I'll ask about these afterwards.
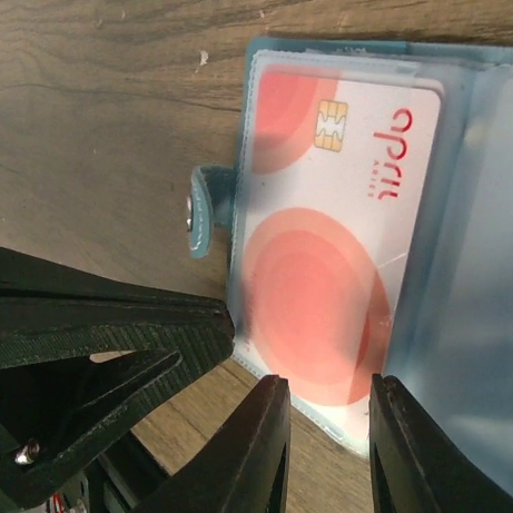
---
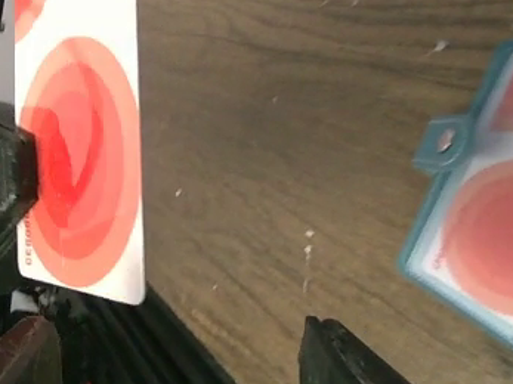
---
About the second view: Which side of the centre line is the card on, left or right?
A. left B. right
A
